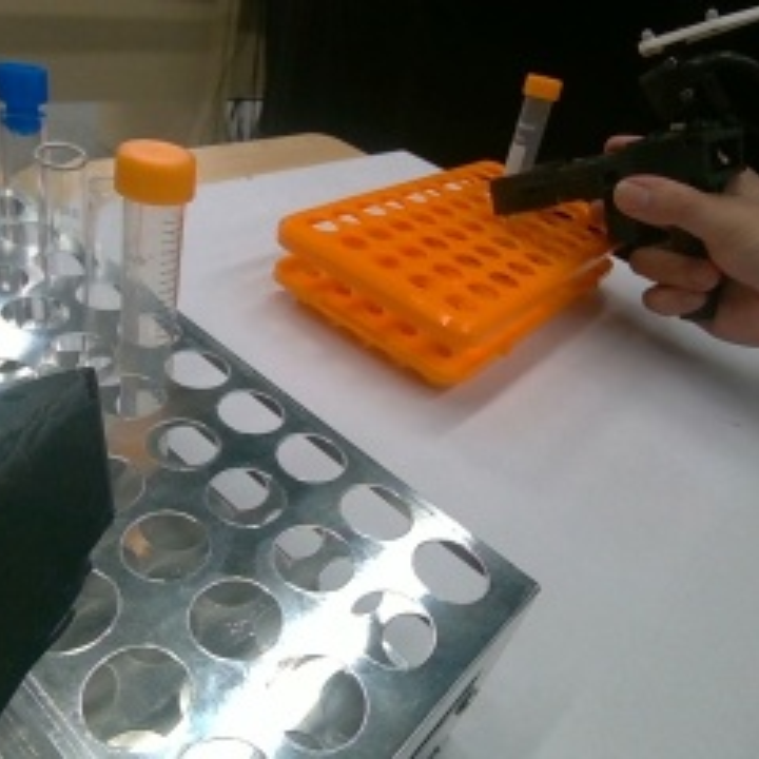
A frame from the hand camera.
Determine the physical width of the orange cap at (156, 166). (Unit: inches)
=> 0.8in
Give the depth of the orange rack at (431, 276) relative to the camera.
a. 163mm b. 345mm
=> b
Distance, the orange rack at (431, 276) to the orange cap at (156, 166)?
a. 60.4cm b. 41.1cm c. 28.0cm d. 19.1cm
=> d
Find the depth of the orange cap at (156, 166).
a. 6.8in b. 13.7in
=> a
